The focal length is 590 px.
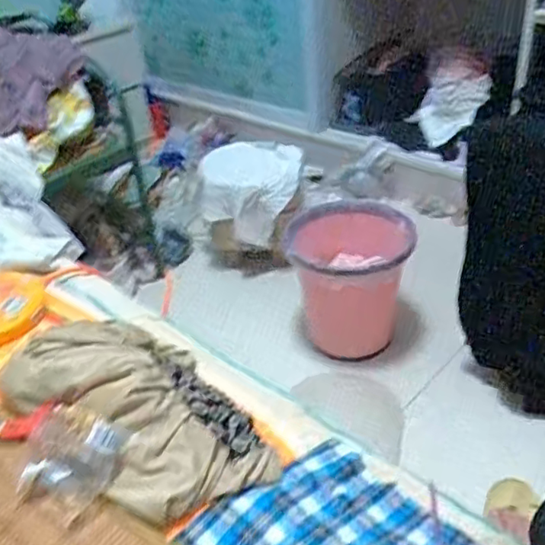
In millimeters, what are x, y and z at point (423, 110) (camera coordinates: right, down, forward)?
(447, -479, 1769)

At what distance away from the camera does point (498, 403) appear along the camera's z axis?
119.5 centimetres

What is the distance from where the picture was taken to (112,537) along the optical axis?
1.681 ft

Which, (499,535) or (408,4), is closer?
(499,535)

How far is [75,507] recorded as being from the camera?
20.83 inches

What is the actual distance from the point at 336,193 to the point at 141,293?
25.87 inches

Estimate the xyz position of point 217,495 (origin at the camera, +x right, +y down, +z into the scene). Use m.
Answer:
(-0.050, 0.202, 0.539)

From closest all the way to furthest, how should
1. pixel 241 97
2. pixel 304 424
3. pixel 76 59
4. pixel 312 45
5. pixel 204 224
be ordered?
1. pixel 304 424
2. pixel 76 59
3. pixel 204 224
4. pixel 312 45
5. pixel 241 97

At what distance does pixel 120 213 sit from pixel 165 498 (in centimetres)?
113.8

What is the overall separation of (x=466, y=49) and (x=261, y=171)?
648 millimetres

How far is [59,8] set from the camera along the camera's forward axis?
5.392 feet

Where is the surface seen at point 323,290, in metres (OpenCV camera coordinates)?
(0.112, 0.038, 1.311)

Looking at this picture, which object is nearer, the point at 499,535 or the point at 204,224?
the point at 499,535

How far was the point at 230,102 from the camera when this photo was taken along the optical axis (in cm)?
210.2

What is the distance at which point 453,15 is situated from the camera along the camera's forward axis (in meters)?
1.526

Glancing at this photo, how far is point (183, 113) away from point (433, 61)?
3.224ft

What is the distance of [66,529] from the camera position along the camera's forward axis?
0.522 meters

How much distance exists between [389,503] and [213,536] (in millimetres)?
167

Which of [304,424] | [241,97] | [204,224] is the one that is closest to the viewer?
[304,424]

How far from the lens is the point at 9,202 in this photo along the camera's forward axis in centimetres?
118.1

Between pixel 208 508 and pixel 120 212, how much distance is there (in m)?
1.151

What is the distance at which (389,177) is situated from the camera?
175.7 cm

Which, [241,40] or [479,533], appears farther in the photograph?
[241,40]
